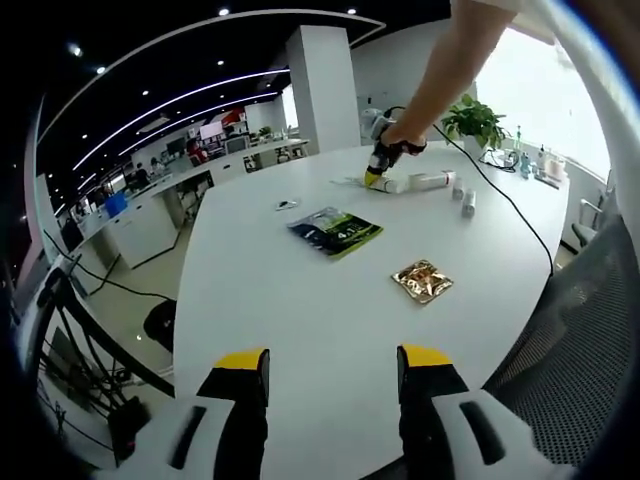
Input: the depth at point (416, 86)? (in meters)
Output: 2.083 meters
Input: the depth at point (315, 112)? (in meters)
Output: 2.301 meters
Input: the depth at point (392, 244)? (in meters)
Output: 0.328 meters
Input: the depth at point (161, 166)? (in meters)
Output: 3.581 meters
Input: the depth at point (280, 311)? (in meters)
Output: 0.248 meters
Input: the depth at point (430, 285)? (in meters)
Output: 0.246 meters
